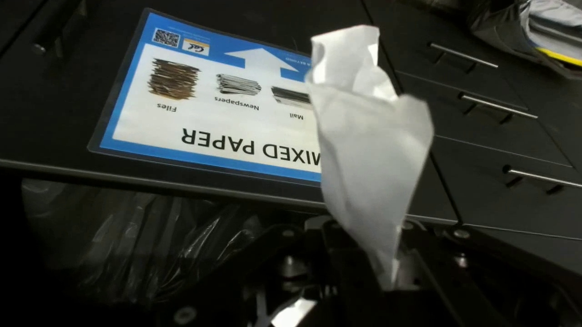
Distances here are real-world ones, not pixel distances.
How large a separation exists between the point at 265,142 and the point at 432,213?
0.192m

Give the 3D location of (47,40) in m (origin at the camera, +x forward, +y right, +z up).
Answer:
(0.275, -0.201, 0.103)

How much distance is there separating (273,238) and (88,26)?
347 millimetres

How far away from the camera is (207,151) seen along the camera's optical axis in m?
0.298

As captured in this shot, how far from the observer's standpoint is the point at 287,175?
31.4 cm

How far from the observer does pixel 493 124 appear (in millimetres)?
533

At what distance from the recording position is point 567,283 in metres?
0.092

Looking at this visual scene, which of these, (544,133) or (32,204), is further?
(544,133)

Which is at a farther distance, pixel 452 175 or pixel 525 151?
pixel 525 151

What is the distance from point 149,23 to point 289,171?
0.794 feet

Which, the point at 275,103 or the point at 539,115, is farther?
the point at 539,115

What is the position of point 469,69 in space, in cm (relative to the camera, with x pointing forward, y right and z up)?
(64.0, 34.1, 18.4)

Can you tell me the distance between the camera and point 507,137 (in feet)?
1.706

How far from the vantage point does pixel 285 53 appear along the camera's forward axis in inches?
17.59

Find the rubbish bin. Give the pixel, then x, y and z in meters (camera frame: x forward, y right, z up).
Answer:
[150, 184], at (0.265, -0.112, -0.015)

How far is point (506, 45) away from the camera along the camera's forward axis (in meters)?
0.719

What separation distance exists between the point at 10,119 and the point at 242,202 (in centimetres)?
18.5

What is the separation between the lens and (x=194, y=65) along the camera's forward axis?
0.364 meters
